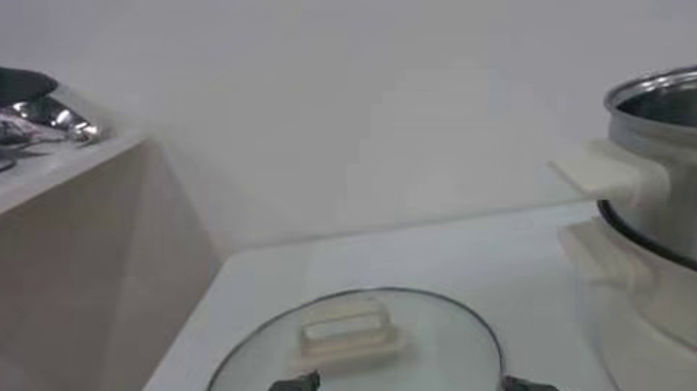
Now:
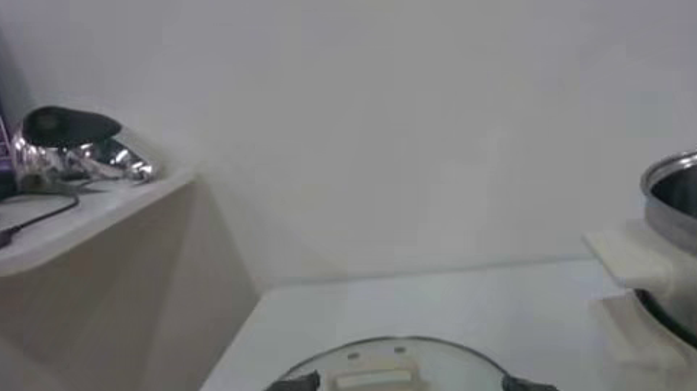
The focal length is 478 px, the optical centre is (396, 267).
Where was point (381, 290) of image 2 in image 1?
[349, 247]
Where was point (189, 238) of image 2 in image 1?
[143, 204]
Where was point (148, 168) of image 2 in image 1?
[92, 129]
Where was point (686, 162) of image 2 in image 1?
[648, 85]
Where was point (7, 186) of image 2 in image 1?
out of view
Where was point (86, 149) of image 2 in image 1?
[20, 110]
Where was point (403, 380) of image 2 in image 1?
[373, 326]
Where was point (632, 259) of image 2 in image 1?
[598, 172]
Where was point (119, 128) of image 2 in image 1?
[55, 85]
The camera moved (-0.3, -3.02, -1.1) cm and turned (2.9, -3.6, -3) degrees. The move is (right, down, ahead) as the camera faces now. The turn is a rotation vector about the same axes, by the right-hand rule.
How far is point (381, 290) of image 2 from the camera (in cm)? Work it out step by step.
In image 1: (349, 247)
Lens distortion: small
With the camera's turn undone = (349, 247) rotated by (-2.9, 3.6, 3) degrees = (380, 270)
Shift in y = 270 − 290 = -20 px
Pixels from centre = 270 − 267 = 3 px
Depth = (focal length × move down − pixels from centre × move ahead) / shift = (478 × (-3.02) − 3 × (-1.1)) / (-20) = (-1443.56 − (-3.3)) / (-20) = -1440.26 / (-20) = 72.0 cm
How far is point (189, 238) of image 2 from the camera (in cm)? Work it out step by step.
In image 1: (143, 204)
Lens distortion: small
With the camera's turn undone = (143, 204) rotated by (-2.9, 3.6, 3) degrees = (184, 218)
Shift in y = 218 − 238 = -20 px
Pixels from centre = 218 − 267 = -49 px
Depth = (focal length × move down − pixels from centre × move ahead) / shift = (478 × (-3.02) − (-49) × (-1.1)) / (-20) = (-1443.56 − 53.9) / (-20) = -1497.46 / (-20) = 74.9 cm
